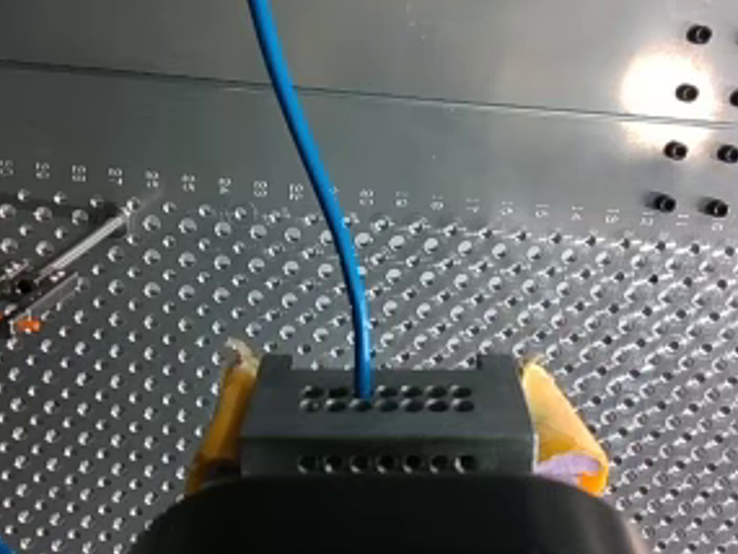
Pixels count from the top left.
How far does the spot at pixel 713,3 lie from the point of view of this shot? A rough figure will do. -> ~41 centimeters.
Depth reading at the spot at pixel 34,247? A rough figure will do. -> ~45 centimeters.
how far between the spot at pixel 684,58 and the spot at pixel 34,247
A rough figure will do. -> ~37 centimeters.
